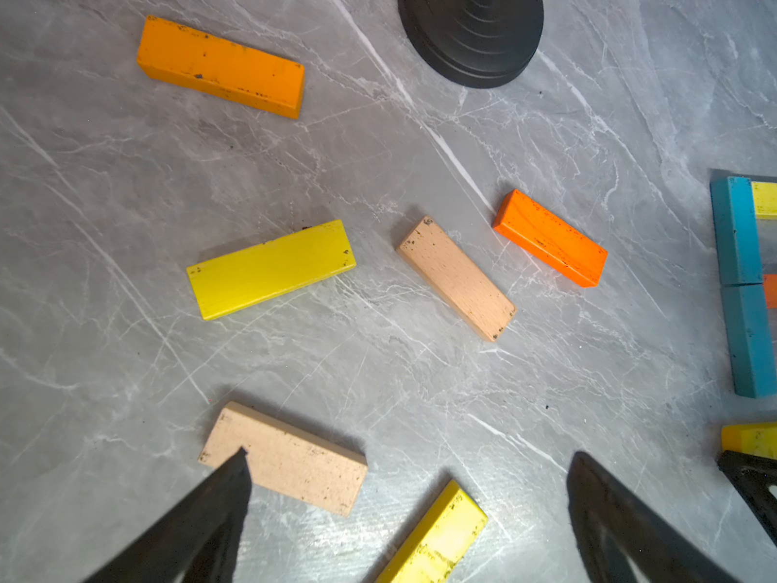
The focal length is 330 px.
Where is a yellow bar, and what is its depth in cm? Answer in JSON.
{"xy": [261, 272], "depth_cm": 18.9}
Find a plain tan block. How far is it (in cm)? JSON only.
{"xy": [307, 468], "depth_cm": 18.6}
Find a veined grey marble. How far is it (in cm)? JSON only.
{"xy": [122, 177], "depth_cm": 18.8}
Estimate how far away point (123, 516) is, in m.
0.175
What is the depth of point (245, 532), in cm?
18.9
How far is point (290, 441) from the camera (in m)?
0.185
